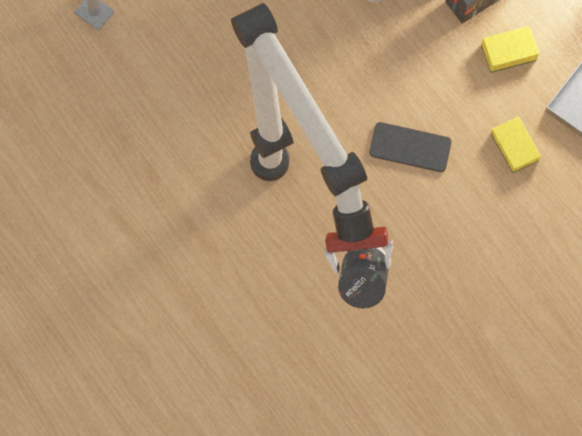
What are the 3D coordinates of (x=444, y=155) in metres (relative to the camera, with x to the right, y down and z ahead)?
(0.314, -0.128, 4.590)

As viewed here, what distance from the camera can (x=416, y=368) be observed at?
4.46 m

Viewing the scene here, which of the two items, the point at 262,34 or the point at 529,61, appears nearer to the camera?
the point at 262,34

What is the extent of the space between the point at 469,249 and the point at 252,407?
550 millimetres

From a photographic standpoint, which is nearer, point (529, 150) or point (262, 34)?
point (262, 34)

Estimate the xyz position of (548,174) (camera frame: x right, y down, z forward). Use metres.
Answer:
(0.528, -0.089, 4.595)

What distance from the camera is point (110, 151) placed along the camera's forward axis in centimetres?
457.5

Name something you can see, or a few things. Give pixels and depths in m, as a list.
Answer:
- sponge [509, 49]: 4.638 m
- jar [363, 278]: 4.168 m

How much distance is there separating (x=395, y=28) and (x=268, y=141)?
455 mm

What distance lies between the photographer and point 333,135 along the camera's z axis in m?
4.11

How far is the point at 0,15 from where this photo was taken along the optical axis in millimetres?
4657

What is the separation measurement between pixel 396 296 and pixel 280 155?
367mm

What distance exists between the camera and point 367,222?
4.15 m

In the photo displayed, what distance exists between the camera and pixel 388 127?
15.107 feet

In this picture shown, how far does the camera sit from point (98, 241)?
4516 millimetres

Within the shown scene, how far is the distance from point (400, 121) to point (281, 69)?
1.961 feet

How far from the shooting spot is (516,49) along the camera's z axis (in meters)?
4.64
